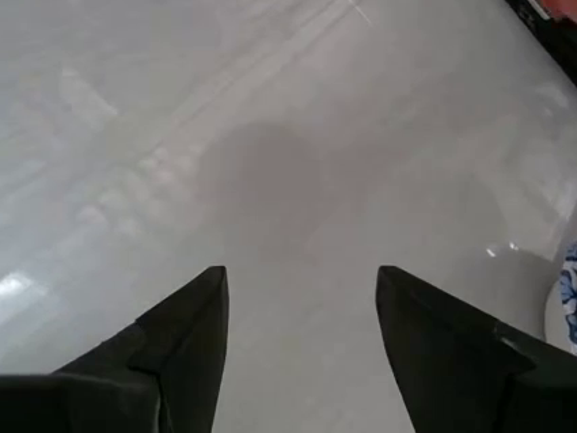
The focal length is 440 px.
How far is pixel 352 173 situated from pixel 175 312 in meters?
0.249

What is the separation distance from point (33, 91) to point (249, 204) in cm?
13.0

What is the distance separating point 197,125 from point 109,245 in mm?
91

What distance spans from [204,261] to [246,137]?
3.41 inches

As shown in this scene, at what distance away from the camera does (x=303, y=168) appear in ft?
0.960

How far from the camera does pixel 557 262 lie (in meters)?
0.404

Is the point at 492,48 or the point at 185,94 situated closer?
the point at 185,94

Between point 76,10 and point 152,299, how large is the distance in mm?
173

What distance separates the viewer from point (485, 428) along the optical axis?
65 mm

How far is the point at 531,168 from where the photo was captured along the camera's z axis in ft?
1.430

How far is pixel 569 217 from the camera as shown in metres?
0.440

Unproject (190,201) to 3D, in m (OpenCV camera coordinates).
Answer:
(-0.055, -0.008, 0.243)

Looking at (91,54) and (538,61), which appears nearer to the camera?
(91,54)

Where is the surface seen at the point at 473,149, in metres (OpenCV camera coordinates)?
(0.162, -0.059, 0.397)

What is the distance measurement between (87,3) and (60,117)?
0.081 metres

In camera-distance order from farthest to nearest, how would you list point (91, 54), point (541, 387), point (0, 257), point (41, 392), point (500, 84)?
point (500, 84) > point (91, 54) > point (0, 257) > point (541, 387) > point (41, 392)

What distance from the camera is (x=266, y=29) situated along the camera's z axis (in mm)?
320

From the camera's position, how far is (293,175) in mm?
286

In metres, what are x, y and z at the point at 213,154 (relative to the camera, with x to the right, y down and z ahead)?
(-0.045, -0.037, 0.261)

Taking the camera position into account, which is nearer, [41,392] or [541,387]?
[41,392]

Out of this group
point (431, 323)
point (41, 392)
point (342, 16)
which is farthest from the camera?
point (342, 16)

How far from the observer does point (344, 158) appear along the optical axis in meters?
0.314

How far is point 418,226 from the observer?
1.082 feet
